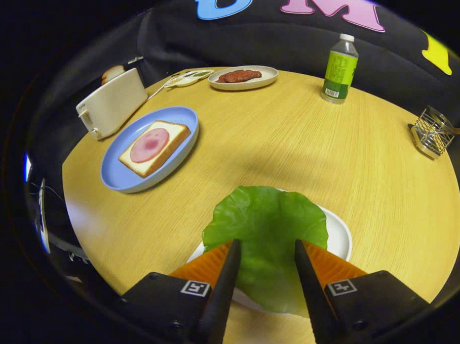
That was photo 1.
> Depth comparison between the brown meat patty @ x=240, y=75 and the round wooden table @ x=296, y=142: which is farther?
Probably the brown meat patty.
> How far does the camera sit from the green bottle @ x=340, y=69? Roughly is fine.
It's 9 inches away.
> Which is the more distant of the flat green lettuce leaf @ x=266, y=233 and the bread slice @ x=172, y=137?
My answer is the bread slice.
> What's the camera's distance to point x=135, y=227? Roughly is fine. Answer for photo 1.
Approximately 8 inches.
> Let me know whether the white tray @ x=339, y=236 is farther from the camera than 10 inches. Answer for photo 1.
No.
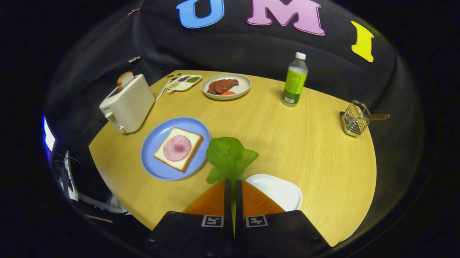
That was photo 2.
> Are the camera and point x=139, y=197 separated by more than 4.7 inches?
Yes.
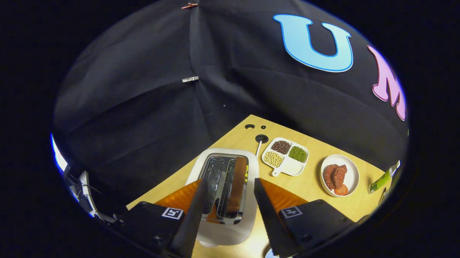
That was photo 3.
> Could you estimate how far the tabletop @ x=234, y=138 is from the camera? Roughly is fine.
It's roughly 20 inches from the lens.
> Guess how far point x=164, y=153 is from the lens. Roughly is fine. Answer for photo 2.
Its depth is about 11 inches.
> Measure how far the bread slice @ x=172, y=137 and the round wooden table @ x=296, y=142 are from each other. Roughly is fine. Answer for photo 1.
Close to 8 inches.
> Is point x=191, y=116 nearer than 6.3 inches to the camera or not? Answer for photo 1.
No.
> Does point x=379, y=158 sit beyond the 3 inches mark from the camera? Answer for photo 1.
Yes.
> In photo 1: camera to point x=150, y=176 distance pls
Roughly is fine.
I'd say 8 inches.
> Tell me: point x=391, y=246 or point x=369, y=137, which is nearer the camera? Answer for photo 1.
That would be point x=391, y=246.
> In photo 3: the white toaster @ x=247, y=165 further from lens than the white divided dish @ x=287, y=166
No.
